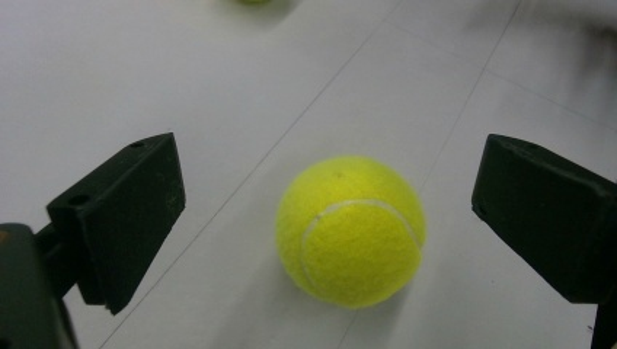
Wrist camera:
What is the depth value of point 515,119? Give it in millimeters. roughly 230 millimetres
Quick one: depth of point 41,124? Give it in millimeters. roughly 194 millimetres
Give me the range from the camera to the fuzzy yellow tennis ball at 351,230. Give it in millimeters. roughly 114 millimetres
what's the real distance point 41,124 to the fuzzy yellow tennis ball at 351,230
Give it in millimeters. roughly 204 millimetres
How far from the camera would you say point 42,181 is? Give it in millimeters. roughly 177 millimetres
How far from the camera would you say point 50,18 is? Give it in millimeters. roughly 239 millimetres
